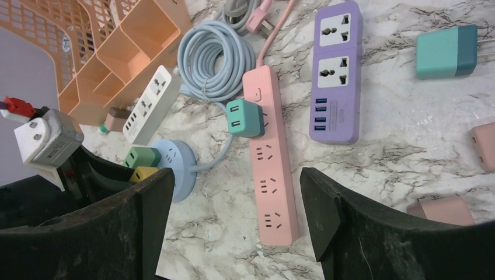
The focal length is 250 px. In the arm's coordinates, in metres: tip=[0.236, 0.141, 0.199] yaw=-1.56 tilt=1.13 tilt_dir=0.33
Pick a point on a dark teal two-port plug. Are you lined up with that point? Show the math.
Dark teal two-port plug: pixel (244, 112)
Going straight down, the gripper lands at: (328, 176)
Offset right in the image: about -0.070 m
Offset up in the image: about 0.075 m
Image right, in the arm's axes = (cos(yaw), sin(yaw)) = (cos(-1.56), sin(-1.56)) = (0.011, -1.000)
Image up, in the arm's axes = (-sin(yaw), cos(yaw)) = (1.000, 0.011)
Move = offset right * image right + offset up * image up = -0.070 * (0.011, -1.000) + 0.075 * (1.000, 0.011) = (0.074, 0.071) m
Target = tip + move = (0.236, 0.141) + (0.074, 0.071) = (0.310, 0.212) m
Length of the move = sqrt(0.074^2 + 0.071^2) = 0.103 m
Lined up (within 0.02 m)? 0.103 >= 0.02, so no
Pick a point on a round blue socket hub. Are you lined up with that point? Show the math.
Round blue socket hub: pixel (177, 154)
Going straight down, the gripper lands at: (328, 176)
Offset right in the image: about -0.229 m
Offset up in the image: about 0.039 m
Image right, in the arm's axes = (cos(yaw), sin(yaw)) = (cos(-1.56), sin(-1.56)) = (0.011, -1.000)
Image up, in the arm's axes = (-sin(yaw), cos(yaw)) = (1.000, 0.011)
Move = offset right * image right + offset up * image up = -0.229 * (0.011, -1.000) + 0.039 * (1.000, 0.011) = (0.036, 0.229) m
Target = tip + move = (0.236, 0.141) + (0.036, 0.229) = (0.272, 0.370) m
Length of the move = sqrt(0.036^2 + 0.229^2) = 0.232 m
Lined up (within 0.02 m)? 0.232 >= 0.02, so no
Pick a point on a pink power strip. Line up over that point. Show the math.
Pink power strip: pixel (277, 216)
Going straight down, the gripper lands at: (328, 176)
Offset right in the image: about -0.057 m
Offset up in the image: about -0.046 m
Image right, in the arm's axes = (cos(yaw), sin(yaw)) = (cos(-1.56), sin(-1.56)) = (0.011, -1.000)
Image up, in the arm's axes = (-sin(yaw), cos(yaw)) = (1.000, 0.011)
Move = offset right * image right + offset up * image up = -0.057 * (0.011, -1.000) + (-0.046) * (1.000, 0.011) = (-0.047, 0.056) m
Target = tip + move = (0.236, 0.141) + (-0.047, 0.056) = (0.189, 0.197) m
Length of the move = sqrt((-0.047)^2 + 0.056^2) = 0.073 m
Lined up already (within 0.02 m)? 0.073 >= 0.02, so no
